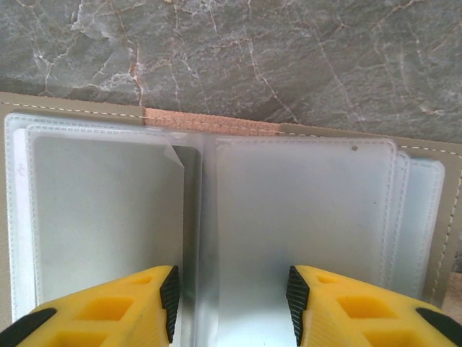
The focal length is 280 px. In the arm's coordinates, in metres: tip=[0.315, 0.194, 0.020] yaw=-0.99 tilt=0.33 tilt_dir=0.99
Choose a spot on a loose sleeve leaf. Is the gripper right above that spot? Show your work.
Loose sleeve leaf: pixel (189, 238)
Where the gripper would land: (235, 277)
Gap right in the picture ≈ -0.015 m
Gap up in the picture ≈ 0.014 m
Picture right, in the arm's axes = (cos(yaw), sin(yaw)) = (cos(-0.99), sin(-0.99)) = (0.549, -0.836)
Picture up, in the arm's axes = (-sin(yaw), cos(yaw)) = (0.836, 0.549)
Move = gap right × picture right + gap up × picture up = -0.015 × (0.549, -0.836) + 0.014 × (0.836, 0.549) = (0.003, 0.020) m
Goal = tip + move = (0.315, 0.194) + (0.003, 0.020) = (0.318, 0.214) m
Distance to move = √(0.003² + 0.020²) = 0.02022 m
Lined up (within 0.02 m)? 0.02022 ≥ 0.02, so no
